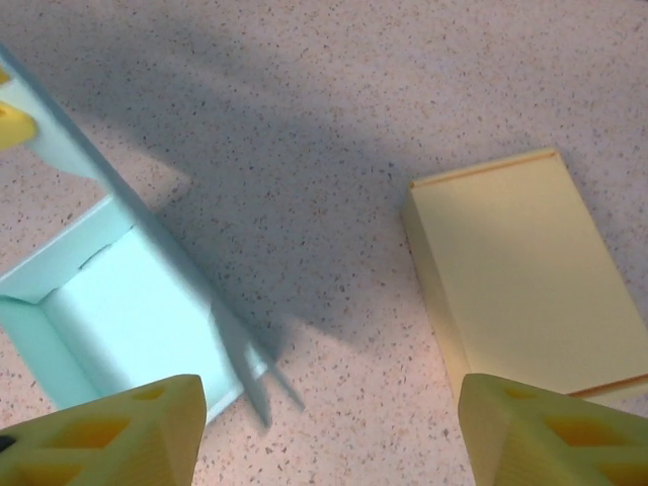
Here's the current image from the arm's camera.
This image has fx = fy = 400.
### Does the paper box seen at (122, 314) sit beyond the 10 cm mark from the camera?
yes

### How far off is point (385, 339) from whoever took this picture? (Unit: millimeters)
266

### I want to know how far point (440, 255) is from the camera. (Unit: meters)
0.240

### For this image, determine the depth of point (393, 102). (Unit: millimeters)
330

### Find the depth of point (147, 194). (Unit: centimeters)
31.3

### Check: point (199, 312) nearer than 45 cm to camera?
yes

